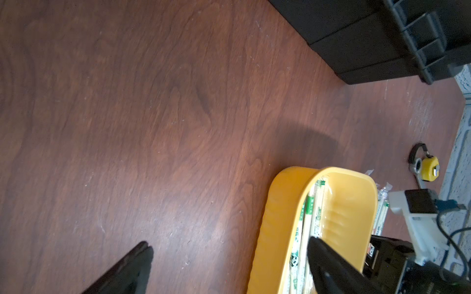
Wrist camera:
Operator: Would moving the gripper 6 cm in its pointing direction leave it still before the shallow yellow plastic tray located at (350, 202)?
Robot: Yes
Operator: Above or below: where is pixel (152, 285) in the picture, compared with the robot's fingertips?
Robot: In the picture, pixel (152, 285) is below the robot's fingertips.
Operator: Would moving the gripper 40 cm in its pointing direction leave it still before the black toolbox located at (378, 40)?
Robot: No
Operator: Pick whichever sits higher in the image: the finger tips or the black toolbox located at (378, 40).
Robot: In the image, the black toolbox located at (378, 40) appears higher than the finger tips.
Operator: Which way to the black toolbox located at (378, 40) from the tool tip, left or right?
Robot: From what I can see, right.
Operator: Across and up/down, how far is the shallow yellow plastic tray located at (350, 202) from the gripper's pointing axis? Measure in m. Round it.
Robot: Move the gripper 0.20 m right and 0.11 m down.
